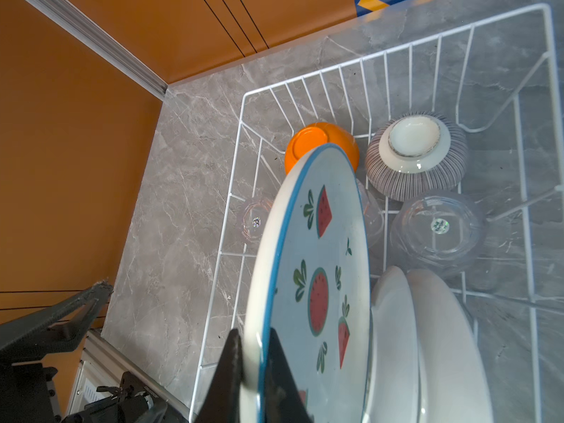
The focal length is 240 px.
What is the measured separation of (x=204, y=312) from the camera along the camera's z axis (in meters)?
0.456

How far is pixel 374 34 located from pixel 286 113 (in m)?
0.194

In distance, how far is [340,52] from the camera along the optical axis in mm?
457

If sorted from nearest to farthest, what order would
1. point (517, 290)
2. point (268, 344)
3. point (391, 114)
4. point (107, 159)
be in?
point (268, 344), point (517, 290), point (391, 114), point (107, 159)

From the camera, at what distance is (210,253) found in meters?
0.482

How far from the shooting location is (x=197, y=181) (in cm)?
55.1

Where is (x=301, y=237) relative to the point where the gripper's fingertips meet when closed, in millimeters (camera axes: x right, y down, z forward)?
(23, -35, 35)

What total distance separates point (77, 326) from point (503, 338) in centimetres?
42.1

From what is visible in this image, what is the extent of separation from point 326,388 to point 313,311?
0.186ft

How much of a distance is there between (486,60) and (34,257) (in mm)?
921

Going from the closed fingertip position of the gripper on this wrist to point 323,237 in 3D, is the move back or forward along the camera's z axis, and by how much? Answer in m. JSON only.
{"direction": "forward", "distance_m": 0.061}

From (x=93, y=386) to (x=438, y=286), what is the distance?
779 mm

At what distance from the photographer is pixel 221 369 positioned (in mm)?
71

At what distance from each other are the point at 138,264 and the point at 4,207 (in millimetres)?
301

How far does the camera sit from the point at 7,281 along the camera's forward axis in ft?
1.503

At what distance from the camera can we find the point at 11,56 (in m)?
0.433

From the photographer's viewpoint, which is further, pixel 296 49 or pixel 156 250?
pixel 156 250

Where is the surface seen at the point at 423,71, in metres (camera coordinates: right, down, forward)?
(0.211, -0.199, 0.384)

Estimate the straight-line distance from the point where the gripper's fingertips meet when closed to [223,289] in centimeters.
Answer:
37.9

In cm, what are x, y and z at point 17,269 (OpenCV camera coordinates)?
(-60.3, 12.4, 47.0)

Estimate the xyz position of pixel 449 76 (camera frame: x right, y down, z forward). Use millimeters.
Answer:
(236, -182, 368)

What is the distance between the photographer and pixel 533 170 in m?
0.308

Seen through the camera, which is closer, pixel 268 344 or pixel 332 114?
pixel 268 344

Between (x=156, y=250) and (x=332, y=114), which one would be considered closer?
(x=332, y=114)

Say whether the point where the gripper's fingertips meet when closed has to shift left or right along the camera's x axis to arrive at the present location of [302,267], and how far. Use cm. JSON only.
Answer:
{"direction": "right", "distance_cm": 2.4}

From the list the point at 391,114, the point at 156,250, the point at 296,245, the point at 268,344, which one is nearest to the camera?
the point at 268,344

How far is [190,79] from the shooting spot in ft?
2.159
